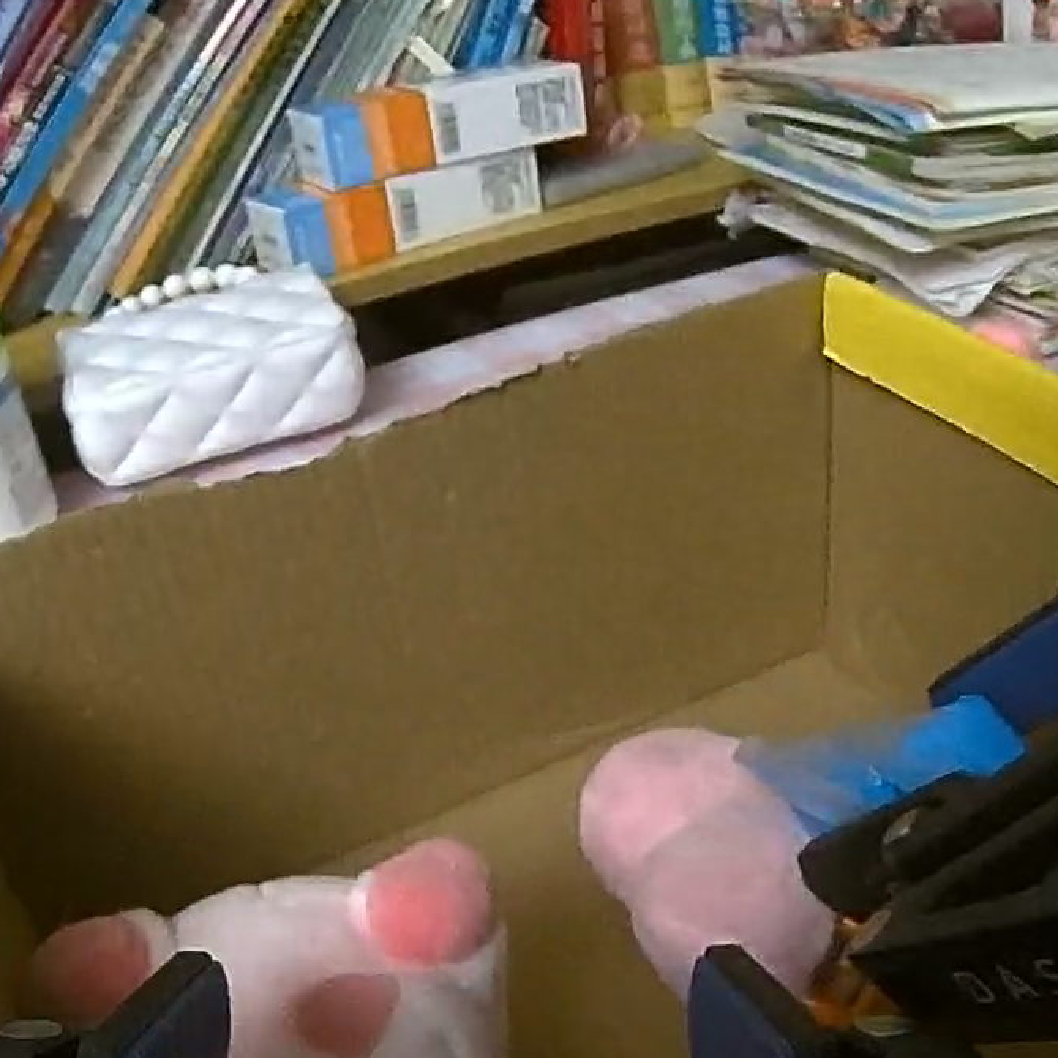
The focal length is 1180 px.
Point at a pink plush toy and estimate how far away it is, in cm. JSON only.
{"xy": [694, 842], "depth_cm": 22.1}
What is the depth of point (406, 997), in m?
0.186
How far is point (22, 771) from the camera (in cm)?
24.9
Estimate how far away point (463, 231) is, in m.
0.582
